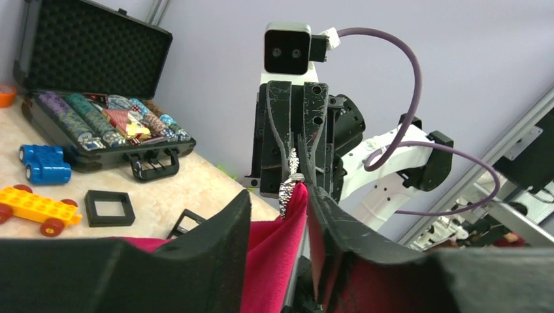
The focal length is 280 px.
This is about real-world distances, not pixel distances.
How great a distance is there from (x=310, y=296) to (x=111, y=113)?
24.19 inches

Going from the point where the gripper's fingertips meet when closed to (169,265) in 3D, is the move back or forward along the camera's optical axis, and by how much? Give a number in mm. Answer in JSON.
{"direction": "back", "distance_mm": 107}

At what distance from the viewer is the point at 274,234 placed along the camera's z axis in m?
0.15

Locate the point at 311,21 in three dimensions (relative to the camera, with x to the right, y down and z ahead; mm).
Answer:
(83, -371, 769)

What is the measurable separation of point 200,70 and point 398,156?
0.66 meters

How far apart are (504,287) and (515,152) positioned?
1.08 metres

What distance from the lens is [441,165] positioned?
0.46m

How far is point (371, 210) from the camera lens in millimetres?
541

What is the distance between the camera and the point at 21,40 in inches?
21.60

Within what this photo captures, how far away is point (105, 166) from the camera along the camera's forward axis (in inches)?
22.94

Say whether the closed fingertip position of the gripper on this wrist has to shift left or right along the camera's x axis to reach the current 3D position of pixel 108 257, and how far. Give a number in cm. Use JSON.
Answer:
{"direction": "left", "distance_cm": 2.0}

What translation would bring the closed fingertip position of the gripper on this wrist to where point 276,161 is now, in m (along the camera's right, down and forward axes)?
(-0.004, -0.015, 0.073)

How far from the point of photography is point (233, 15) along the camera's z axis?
0.80m

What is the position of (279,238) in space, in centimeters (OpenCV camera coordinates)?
(-0.1, 4.3, 14.7)

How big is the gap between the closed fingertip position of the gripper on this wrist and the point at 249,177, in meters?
0.11

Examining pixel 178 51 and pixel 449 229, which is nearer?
pixel 178 51

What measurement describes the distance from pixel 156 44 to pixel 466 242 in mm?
1442

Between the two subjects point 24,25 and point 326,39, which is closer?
point 326,39

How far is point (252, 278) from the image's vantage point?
0.484 ft

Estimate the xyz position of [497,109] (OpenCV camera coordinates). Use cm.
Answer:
(58.6, -12.9, 75.7)

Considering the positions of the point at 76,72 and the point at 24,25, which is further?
the point at 76,72

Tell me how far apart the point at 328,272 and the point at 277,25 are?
0.23 meters

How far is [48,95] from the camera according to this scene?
58.1cm

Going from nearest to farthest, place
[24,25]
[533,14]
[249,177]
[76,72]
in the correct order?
1. [249,177]
2. [24,25]
3. [76,72]
4. [533,14]

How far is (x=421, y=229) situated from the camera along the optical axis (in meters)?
0.89

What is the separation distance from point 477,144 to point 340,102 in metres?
0.73

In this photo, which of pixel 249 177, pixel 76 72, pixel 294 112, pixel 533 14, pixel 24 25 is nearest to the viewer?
pixel 294 112
